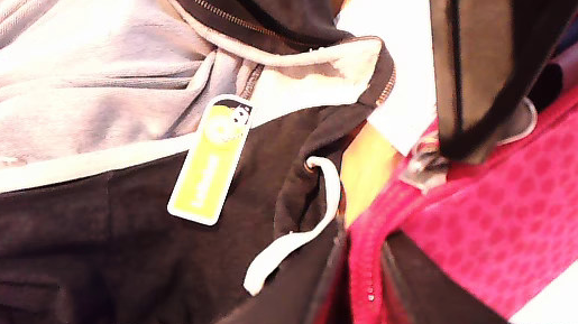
The yellow tag has a width of 3.6 centimetres.
Based on the photo, the length of the yellow tag is estimated at 10.1 centimetres.
